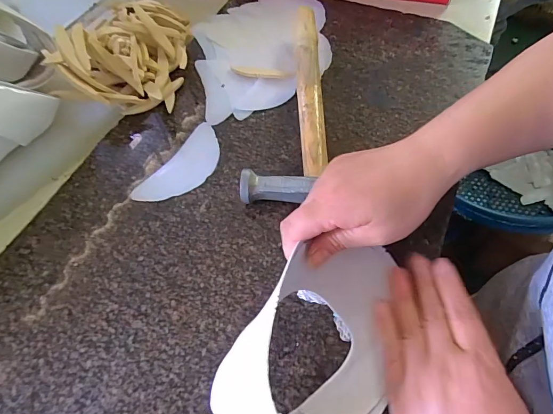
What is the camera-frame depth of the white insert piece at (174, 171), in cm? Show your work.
Edge pixels: (136, 201), (211, 126)
True size parallel to the image plane: about 10.2 cm
Size in the image = sqrt((211 - 136)^2 + (201 - 126)^2) = 106 px
Focal length: about 370 px
Depth = focal length * true size / size in the image = 370 * 10.2 / 106 = 35.6 cm
